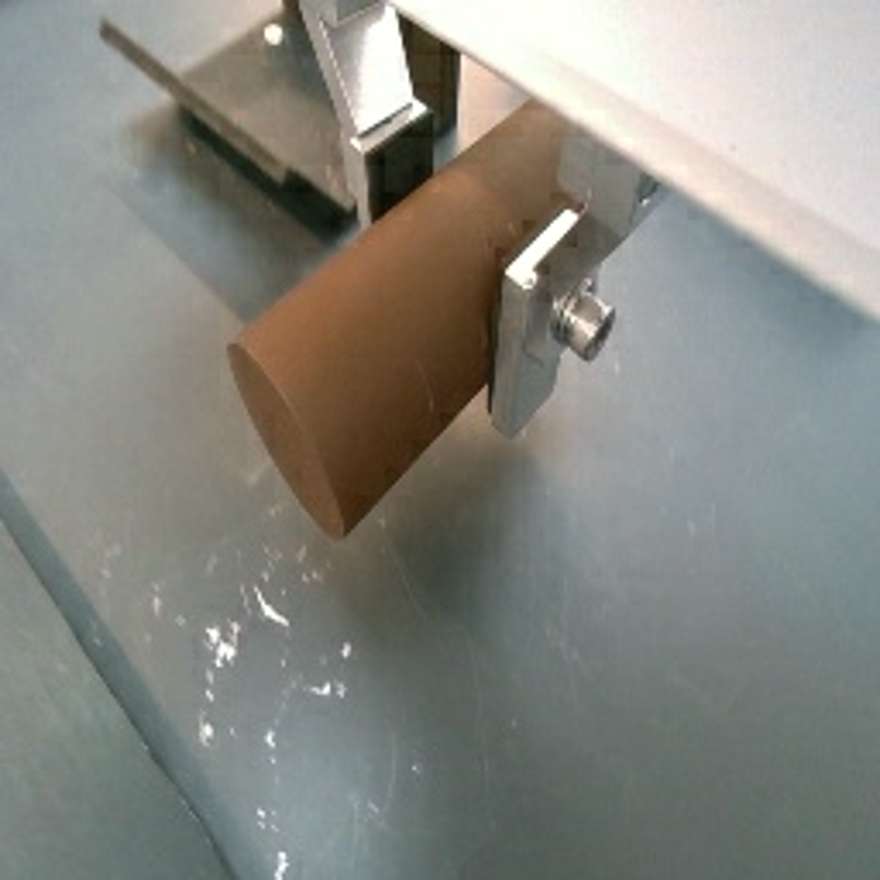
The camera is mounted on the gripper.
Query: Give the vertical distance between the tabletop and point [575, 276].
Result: 8.1 cm
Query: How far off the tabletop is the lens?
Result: 15.6 cm
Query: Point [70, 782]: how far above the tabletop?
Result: 2.1 cm
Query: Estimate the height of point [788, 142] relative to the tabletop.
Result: 12.4 cm
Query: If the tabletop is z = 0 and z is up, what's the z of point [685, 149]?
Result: 11.9 cm
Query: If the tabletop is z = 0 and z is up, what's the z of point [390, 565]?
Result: 0.0 cm
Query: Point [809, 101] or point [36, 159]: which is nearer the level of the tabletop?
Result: point [36, 159]
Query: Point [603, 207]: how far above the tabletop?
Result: 9.1 cm
